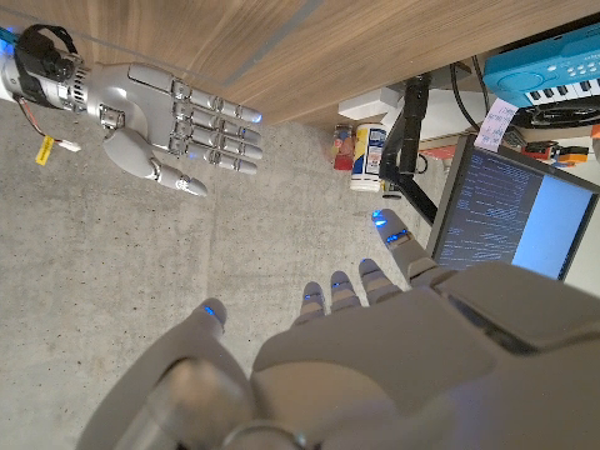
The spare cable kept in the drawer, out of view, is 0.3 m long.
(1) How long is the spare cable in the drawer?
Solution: 0.3 m
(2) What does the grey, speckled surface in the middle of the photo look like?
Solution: It looks like bare concrete.
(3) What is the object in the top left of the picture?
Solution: A silvery robot hand
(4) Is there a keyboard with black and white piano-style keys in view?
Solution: Yes, part of one can be seen in the top right corner.
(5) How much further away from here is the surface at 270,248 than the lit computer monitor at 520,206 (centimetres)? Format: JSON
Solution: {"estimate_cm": 38.4}
